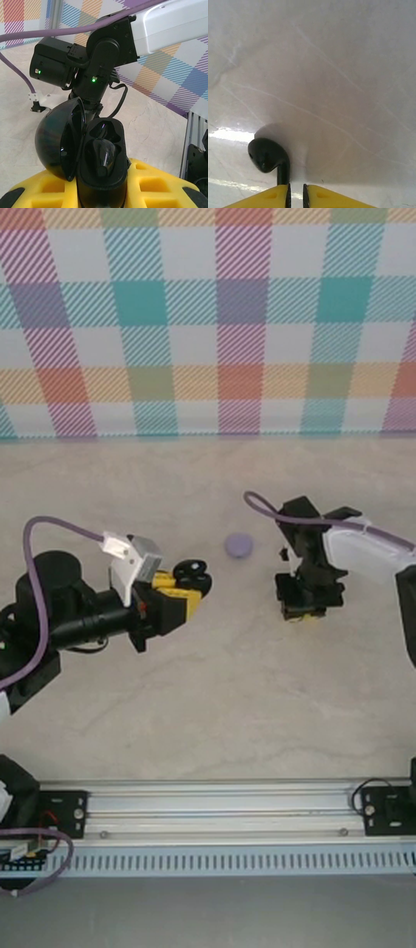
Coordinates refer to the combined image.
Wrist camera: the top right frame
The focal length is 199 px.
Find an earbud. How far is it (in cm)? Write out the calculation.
Pixel: (268, 156)
Opposite edges: (249, 142), (289, 173)
Size in pixels = sqrt((289 - 249)**2 + (173 - 142)**2) = 51 px
Actual size ~ 2.4 cm
Depth = focal length * actual size / size in pixels = 199 * 2.4 / 51 = 9.4 cm
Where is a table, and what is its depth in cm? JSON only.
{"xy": [361, 74], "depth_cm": 7.5}
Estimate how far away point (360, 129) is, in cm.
8.5
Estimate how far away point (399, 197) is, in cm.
9.8
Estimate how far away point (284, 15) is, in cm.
6.9
